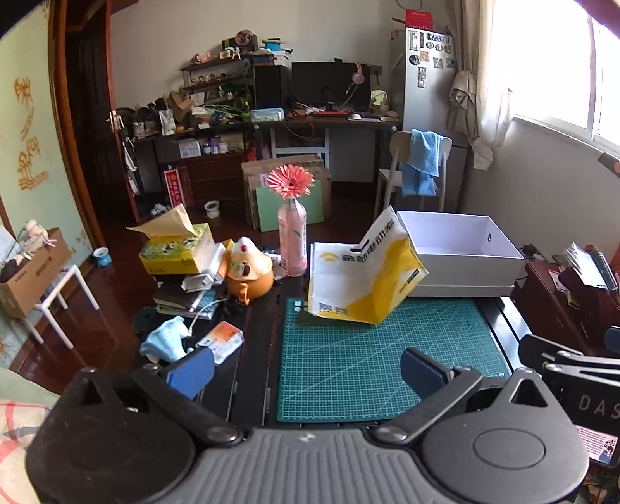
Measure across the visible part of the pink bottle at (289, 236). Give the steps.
Actual span: about 6.1 cm
Endpoints: (279, 237), (305, 236)
Apparent span = sqrt((305 - 279)^2 + (237 - 236)^2) = 26 px
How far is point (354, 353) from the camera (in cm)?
52.1
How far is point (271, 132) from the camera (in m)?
1.95
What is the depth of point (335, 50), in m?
1.68
